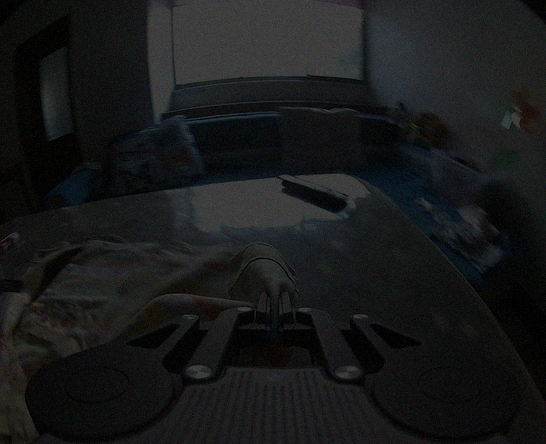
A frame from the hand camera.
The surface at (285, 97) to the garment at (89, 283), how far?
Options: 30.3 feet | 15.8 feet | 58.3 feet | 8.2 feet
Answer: 8.2 feet
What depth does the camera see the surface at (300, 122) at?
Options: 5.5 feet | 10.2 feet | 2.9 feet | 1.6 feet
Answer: 5.5 feet
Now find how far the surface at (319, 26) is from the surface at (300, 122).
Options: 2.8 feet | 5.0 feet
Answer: 5.0 feet
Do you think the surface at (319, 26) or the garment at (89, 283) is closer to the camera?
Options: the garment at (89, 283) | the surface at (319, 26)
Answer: the garment at (89, 283)
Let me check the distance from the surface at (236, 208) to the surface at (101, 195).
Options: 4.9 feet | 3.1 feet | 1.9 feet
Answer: 4.9 feet
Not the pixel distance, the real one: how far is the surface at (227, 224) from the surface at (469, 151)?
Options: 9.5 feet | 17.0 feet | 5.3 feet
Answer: 5.3 feet
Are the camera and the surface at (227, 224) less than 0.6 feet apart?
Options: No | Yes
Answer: No
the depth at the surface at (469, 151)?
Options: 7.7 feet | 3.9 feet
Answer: 3.9 feet
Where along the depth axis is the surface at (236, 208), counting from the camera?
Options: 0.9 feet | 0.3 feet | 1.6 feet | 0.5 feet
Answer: 1.6 feet
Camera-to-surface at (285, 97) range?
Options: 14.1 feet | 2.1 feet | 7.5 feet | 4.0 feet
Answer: 7.5 feet
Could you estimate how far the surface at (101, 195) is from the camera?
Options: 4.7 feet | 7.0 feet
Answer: 4.7 feet
